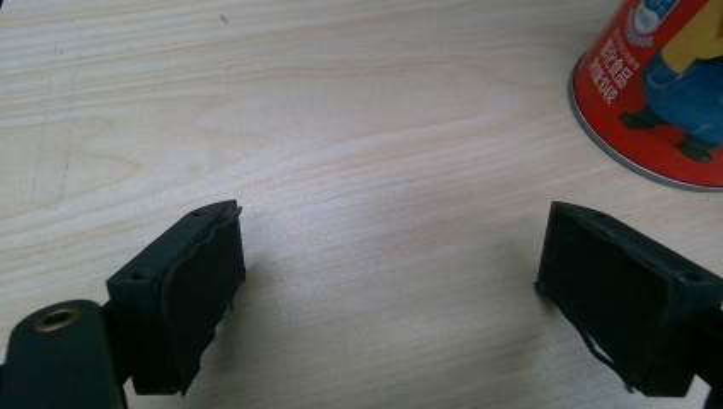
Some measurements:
(1) Could you tell me how far apart point (271, 283) and point (374, 157) really are in millimetres? Number only.
Solution: 52
(2) Give me the range from the camera to point (302, 290). Use millimetres. Number only.
Solution: 100
(3) i need the depth for point (53, 213)
Use millimetres. Number only.
Solution: 110
(4) Where along the depth axis is point (374, 157), counting from the camera in millimetres? Number only.
Solution: 122
(5) please estimate depth for point (142, 201)
Use millimetres. Number only.
Solution: 112
(6) Farther one, point (476, 126) or point (271, 283)?
Solution: point (476, 126)
(7) Need depth of point (563, 183) from the camera. Use millimetres. Number only.
Solution: 119
(8) Please compute the straight-line distance between point (53, 213) and point (563, 183). Use millimetres. Number only.
Solution: 158
